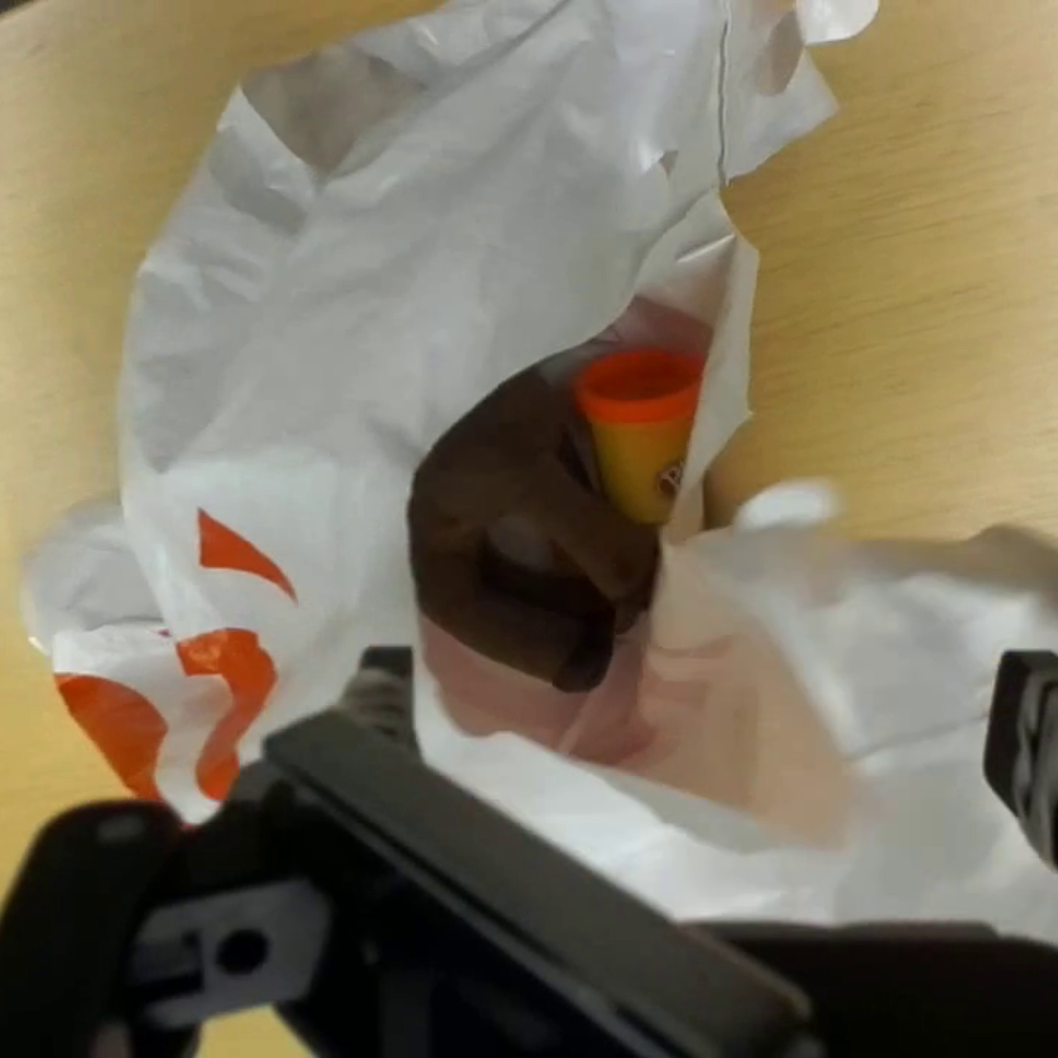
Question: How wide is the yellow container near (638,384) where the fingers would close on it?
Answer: Best guess: 3.6 cm.

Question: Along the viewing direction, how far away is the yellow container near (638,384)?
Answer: Around 39.0 cm.

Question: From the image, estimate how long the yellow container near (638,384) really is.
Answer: Probably 5.8 cm.

